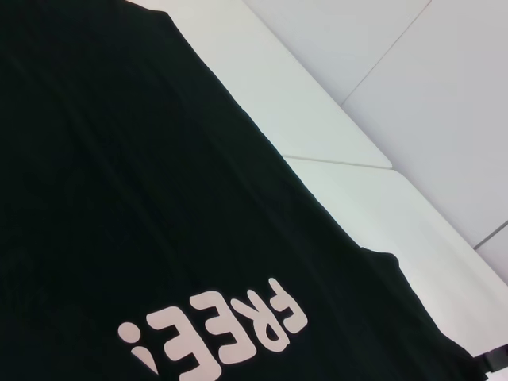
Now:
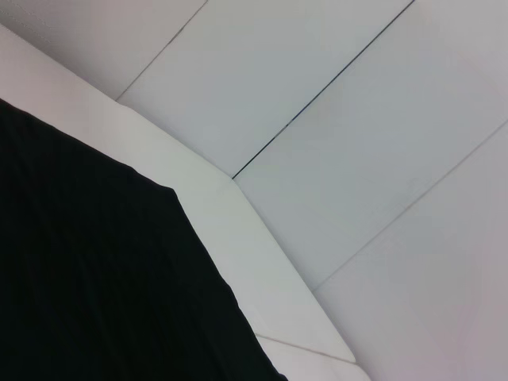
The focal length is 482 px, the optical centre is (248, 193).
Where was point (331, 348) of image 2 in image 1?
[365, 159]
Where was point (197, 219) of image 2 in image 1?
[201, 44]
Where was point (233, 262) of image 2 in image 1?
[249, 86]
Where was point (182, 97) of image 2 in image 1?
out of view
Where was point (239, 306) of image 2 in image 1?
[261, 131]
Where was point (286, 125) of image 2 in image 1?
out of view
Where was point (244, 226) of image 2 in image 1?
[257, 46]
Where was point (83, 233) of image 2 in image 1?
[66, 74]
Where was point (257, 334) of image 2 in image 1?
[284, 156]
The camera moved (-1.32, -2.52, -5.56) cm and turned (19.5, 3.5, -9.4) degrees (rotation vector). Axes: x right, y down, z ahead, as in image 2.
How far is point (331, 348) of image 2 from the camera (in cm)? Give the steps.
Same point in image 1: (365, 159)
Lens distortion: small
Corrected for the turn = (365, 159) rotated by (-19.5, -3.5, 9.4) degrees = (329, 343)
Shift in y = 343 - 348 = -5 px, too small to triangulate
Estimated depth ≈ 87.3 cm
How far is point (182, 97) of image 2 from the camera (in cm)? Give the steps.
Same point in image 1: out of view, so can't triangulate
Estimated depth ≈ 106.5 cm
